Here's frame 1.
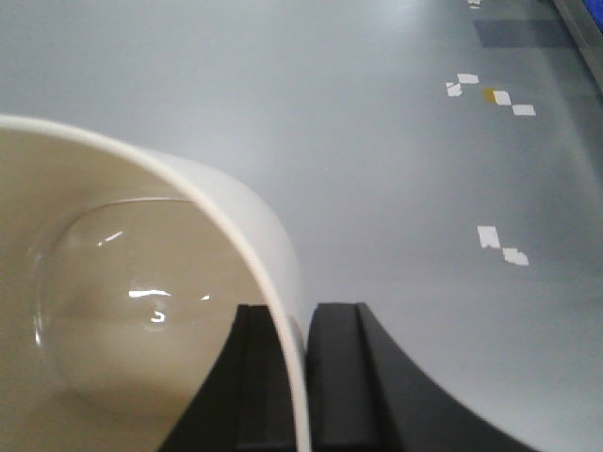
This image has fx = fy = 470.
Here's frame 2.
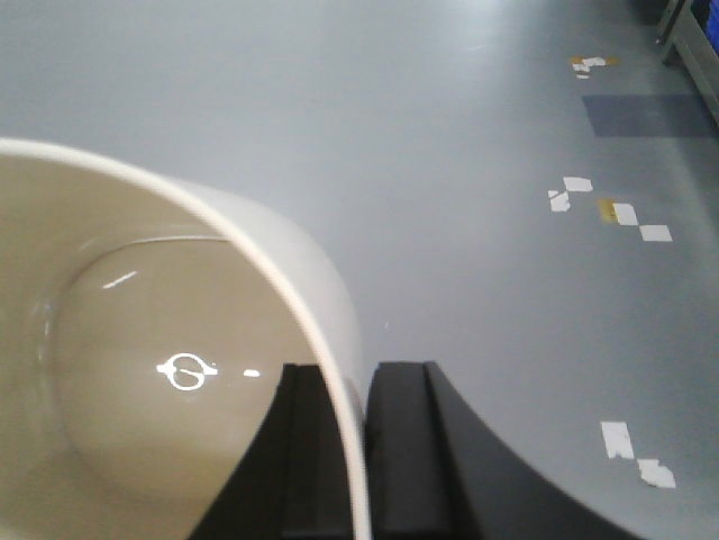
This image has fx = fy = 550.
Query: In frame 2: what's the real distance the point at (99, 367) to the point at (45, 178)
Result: roughly 0.08 m
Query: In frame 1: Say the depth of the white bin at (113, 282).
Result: It's roughly 0.17 m from the lens.
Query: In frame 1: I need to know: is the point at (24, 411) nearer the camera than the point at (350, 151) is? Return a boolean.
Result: true
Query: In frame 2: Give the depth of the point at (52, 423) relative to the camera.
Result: I'd say 0.17 m.
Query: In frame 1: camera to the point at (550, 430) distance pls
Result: Somewhere near 1.08 m.
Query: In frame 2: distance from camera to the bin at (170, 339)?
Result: It's roughly 0.18 m from the lens.
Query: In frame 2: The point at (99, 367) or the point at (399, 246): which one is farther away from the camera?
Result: the point at (399, 246)
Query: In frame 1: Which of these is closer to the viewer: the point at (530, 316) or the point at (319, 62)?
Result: The point at (530, 316) is nearer.
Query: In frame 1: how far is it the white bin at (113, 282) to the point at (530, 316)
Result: ~1.26 m
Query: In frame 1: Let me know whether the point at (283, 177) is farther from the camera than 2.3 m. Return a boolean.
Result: false
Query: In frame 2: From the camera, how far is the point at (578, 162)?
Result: 1.59 m.
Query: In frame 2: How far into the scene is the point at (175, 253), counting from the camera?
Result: Approximately 0.17 m.
